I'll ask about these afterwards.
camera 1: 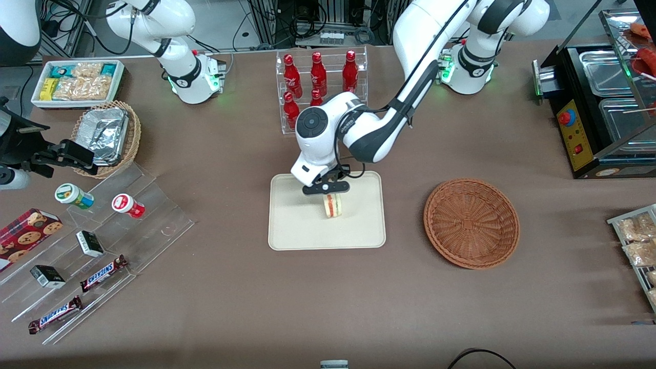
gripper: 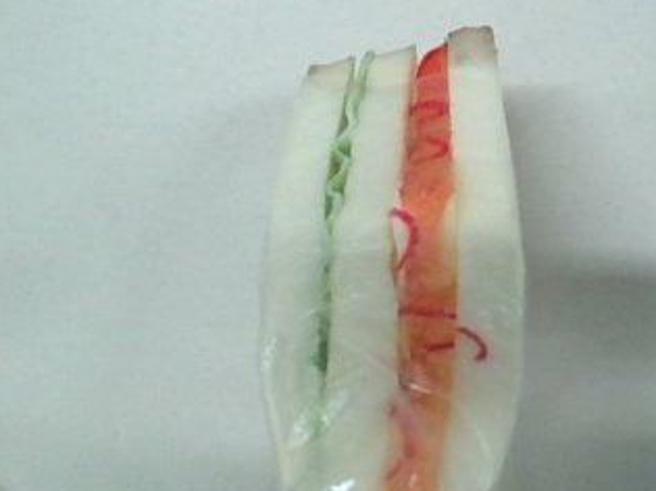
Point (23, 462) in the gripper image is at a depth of twelve inches.
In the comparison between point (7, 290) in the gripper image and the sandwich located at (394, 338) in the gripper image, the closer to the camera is the sandwich located at (394, 338) in the gripper image.
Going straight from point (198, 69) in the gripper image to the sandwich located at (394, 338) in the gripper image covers six inches.
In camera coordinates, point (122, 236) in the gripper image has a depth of eleven inches.
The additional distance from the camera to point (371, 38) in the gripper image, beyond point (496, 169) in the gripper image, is four inches.
